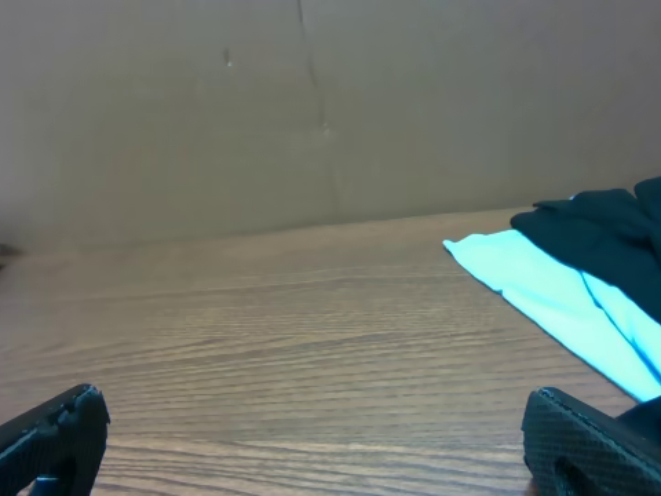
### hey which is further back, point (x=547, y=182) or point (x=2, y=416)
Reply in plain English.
The farther one is point (x=547, y=182).

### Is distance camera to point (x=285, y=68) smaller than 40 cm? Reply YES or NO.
NO

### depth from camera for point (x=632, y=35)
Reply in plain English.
It's 49.8 cm away.

